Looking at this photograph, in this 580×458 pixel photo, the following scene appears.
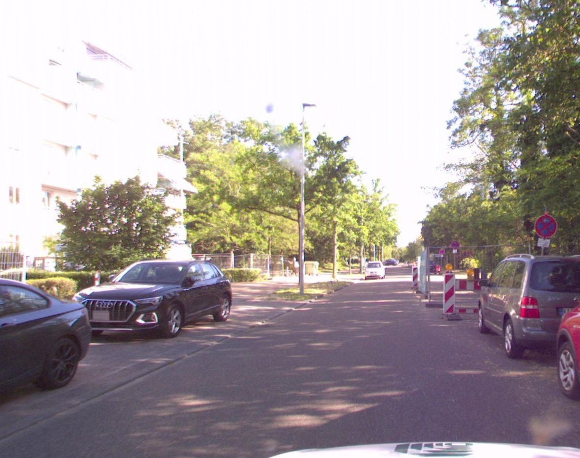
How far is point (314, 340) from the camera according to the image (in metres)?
9.69

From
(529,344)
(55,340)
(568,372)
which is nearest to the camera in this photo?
(568,372)

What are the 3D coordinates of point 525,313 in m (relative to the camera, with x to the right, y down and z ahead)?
(3.44, 1.23, 6.42)

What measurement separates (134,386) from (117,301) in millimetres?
3421

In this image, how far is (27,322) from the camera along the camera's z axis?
6501 millimetres

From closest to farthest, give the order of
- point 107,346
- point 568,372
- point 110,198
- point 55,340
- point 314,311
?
point 568,372, point 55,340, point 107,346, point 314,311, point 110,198

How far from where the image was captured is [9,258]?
2504 cm

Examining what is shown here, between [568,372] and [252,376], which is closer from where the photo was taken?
[568,372]

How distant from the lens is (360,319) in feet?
42.0

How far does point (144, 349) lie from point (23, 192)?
1045 inches

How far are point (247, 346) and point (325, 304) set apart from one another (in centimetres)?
925

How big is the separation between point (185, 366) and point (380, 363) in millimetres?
3058

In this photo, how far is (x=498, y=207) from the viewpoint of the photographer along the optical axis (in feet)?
71.9

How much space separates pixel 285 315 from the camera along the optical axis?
15101mm

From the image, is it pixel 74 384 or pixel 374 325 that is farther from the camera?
pixel 374 325

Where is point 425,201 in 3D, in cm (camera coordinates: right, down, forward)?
(818, -174, 2821)

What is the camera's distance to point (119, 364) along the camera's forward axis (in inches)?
329

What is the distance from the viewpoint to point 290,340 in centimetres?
989

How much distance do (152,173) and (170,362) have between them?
36734 mm

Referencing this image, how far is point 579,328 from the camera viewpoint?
4253 millimetres

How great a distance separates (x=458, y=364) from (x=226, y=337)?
573cm

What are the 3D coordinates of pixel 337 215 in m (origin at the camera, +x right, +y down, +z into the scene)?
(3.67, -0.96, 35.37)

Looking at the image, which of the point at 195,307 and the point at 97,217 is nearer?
the point at 195,307
